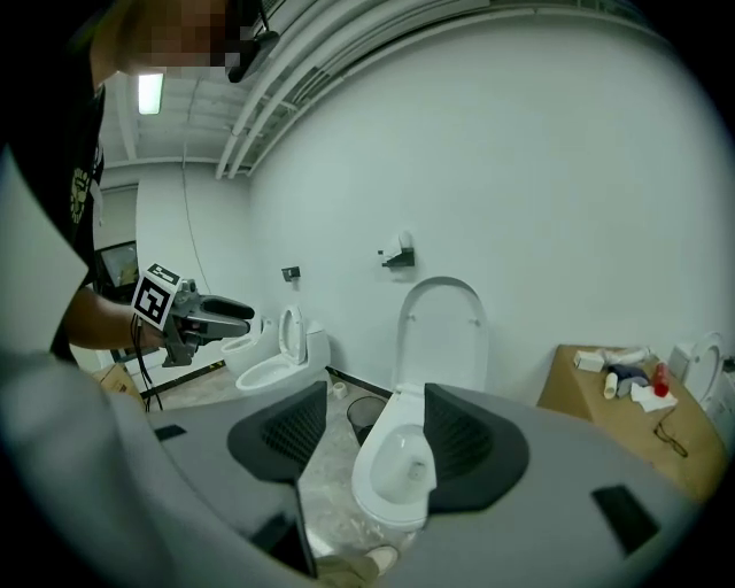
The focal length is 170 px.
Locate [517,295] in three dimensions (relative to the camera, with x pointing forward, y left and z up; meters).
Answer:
(0.653, -0.661, 0.020)

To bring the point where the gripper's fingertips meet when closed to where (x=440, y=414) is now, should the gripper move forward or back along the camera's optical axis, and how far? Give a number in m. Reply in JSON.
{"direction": "back", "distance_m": 0.029}

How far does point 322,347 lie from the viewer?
4.249 ft

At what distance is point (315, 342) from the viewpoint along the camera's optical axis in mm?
1247

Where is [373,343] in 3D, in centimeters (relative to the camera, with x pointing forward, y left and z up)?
(123.6, -1.8, -31.8)

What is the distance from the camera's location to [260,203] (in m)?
1.811

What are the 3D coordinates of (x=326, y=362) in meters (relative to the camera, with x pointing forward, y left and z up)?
(1.335, 0.360, -0.502)

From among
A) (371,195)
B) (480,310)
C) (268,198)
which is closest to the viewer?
(480,310)

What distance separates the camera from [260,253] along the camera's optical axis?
2.061 m

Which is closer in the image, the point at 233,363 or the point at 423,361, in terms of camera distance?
the point at 423,361

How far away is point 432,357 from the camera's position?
2.355 feet

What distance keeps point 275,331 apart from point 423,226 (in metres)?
1.753

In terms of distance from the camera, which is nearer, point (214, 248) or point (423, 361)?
point (423, 361)

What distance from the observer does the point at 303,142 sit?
3.818 ft

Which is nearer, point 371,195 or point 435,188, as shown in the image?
point 435,188

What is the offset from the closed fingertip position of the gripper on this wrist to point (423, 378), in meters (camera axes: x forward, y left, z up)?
(0.637, -0.245, -0.307)

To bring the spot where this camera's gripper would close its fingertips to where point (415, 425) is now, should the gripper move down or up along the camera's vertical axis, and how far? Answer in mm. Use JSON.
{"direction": "down", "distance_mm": 462}

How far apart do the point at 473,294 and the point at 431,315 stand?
0.630ft

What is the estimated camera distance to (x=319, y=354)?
50.58 inches

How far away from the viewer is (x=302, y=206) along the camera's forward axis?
134.3 centimetres

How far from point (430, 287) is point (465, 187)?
1.671ft

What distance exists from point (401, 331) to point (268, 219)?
6.507ft

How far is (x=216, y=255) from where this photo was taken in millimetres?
1776

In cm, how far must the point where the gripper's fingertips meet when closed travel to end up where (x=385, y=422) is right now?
68.9

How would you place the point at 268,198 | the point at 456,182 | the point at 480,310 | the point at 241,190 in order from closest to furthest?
the point at 480,310
the point at 456,182
the point at 268,198
the point at 241,190

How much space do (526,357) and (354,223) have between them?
4.103 ft

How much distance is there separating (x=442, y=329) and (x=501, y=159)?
2.658 feet
